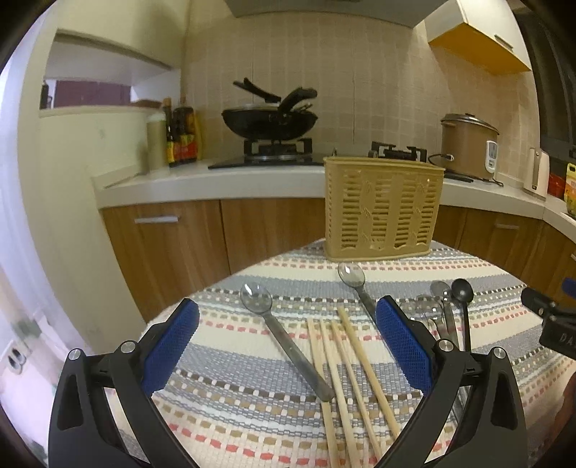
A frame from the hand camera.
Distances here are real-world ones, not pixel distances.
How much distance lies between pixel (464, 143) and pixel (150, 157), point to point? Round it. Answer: ~112 cm
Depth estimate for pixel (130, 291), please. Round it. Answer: ~60 cm
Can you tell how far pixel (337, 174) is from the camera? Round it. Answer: ~27 cm
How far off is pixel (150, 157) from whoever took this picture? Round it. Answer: ~59 cm
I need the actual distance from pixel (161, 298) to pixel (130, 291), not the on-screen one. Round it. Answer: ~14 cm
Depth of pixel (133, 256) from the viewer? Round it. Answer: ~54 cm
